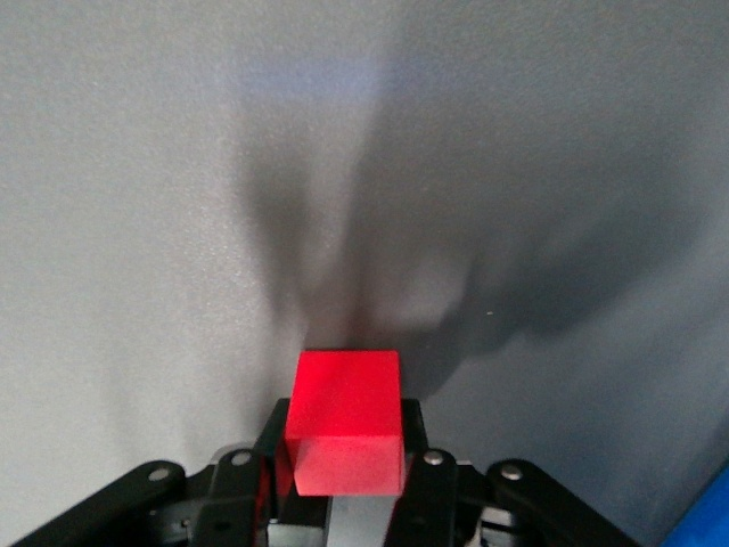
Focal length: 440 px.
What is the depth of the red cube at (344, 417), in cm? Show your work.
Actual size: about 4.6 cm
Endpoints: (344, 351), (344, 495)
Apparent size = 495 - 351 = 144 px
Depth = focal length * actual size / apparent size = 440 * 4.6 / 144 = 14.1 cm
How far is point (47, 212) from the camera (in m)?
0.140
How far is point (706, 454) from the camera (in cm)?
18.5
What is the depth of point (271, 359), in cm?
16.7
